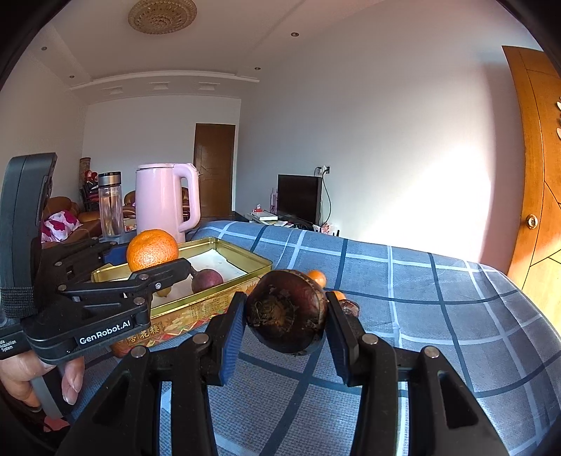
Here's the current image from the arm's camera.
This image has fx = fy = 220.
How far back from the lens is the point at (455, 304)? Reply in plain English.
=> In camera coordinates, the point at (455, 304) has a depth of 0.287 m.
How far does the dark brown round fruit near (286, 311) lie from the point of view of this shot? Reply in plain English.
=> The distance from the camera to the dark brown round fruit near (286, 311) comes out to 0.096 m.
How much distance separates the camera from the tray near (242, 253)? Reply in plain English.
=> In camera coordinates, the tray near (242, 253) has a depth of 0.416 m.
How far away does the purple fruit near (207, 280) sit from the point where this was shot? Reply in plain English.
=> From the look of it, the purple fruit near (207, 280) is 0.294 m from the camera.
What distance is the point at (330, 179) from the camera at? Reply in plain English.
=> The camera sees the point at (330, 179) at a depth of 1.913 m.
